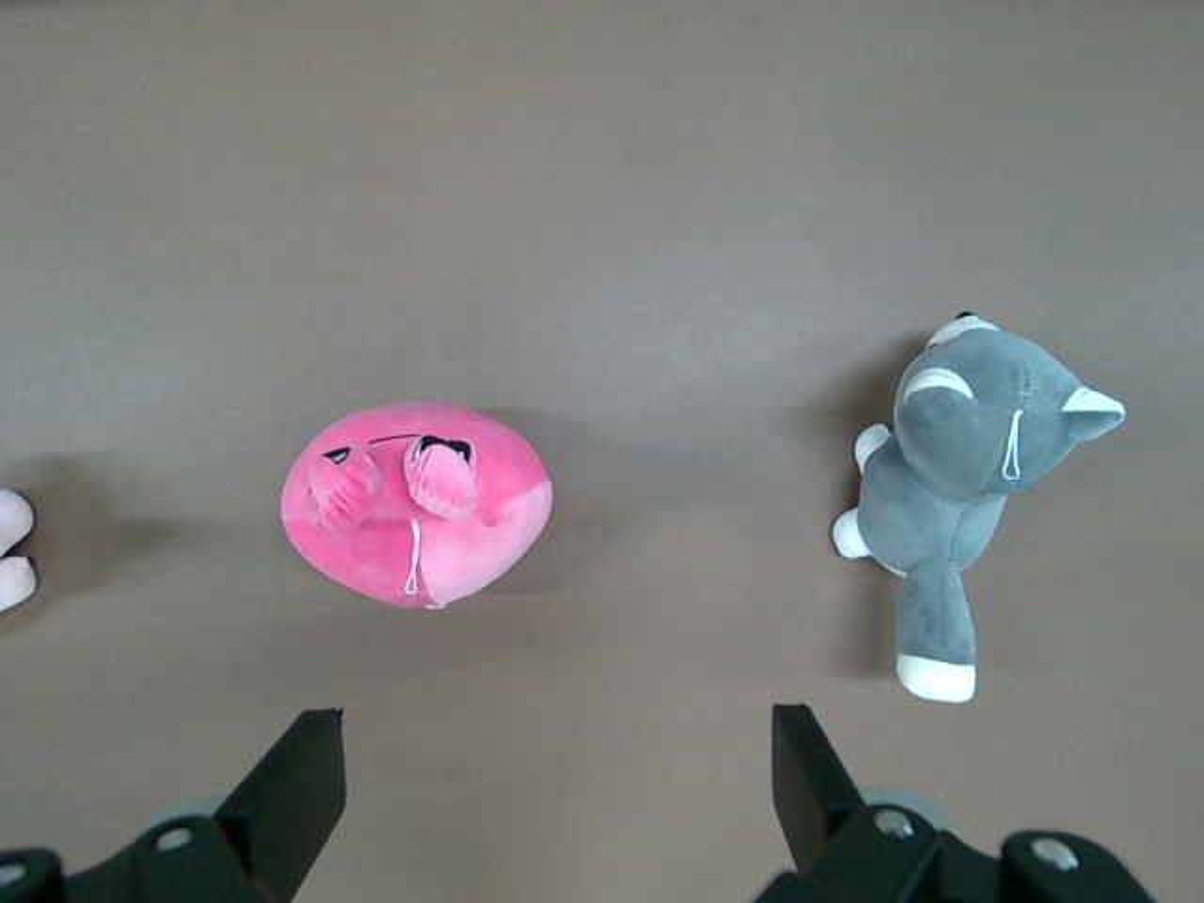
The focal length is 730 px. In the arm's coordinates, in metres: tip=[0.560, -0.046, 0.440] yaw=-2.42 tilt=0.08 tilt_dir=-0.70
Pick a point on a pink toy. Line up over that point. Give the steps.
Pink toy: at (411, 503)
Spot straight below the gripper: (595, 504)
Gap right in the picture ≈ -0.112 m
Gap up in the picture ≈ 0.020 m
Picture right, in the arm's axes = (cos(yaw), sin(yaw)) = (cos(-2.42), sin(-2.42)) = (-0.751, -0.661)
Picture up, in the arm's axes = (-sin(yaw), cos(yaw)) = (0.661, -0.751)
Move = gap right · picture right + gap up · picture up = -0.112 · (-0.751, -0.661) + 0.020 · (0.661, -0.751) = (0.097, 0.059) m
New position = tip + move = (0.560, -0.046) + (0.097, 0.059) = (0.657, 0.013) m
Distance to move = √(0.097² + 0.059²) = 0.114 m
Lined up before moving (within 0.02 m)? 0.114 ≥ 0.02, so no
